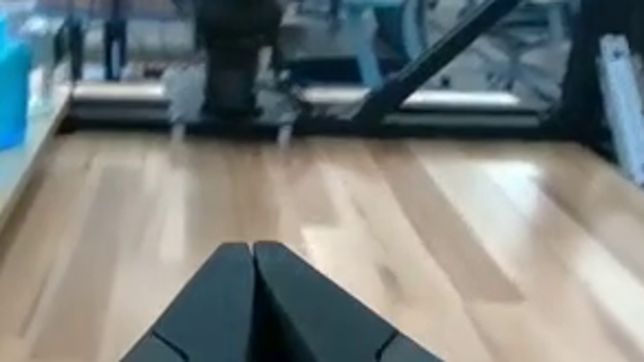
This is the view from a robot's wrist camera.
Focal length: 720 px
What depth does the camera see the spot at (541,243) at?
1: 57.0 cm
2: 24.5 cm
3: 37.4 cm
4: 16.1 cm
1
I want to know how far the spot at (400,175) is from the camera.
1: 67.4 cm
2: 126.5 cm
1
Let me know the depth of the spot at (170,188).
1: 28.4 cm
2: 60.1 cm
2
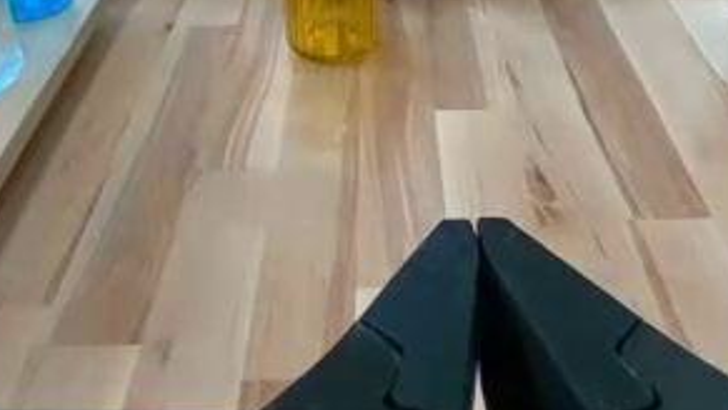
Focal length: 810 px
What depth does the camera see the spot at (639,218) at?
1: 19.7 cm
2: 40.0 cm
2
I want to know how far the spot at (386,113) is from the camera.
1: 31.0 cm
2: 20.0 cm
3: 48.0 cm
3
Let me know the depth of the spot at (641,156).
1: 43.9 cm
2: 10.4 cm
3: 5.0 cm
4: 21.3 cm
1
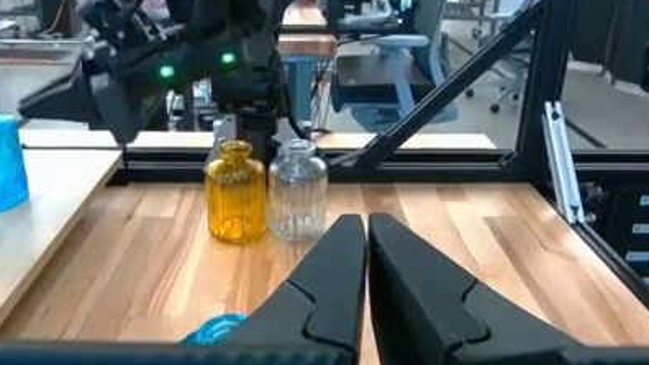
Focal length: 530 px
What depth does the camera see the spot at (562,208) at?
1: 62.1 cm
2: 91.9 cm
1
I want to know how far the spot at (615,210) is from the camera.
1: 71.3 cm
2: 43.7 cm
1
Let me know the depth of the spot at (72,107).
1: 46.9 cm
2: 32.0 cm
1
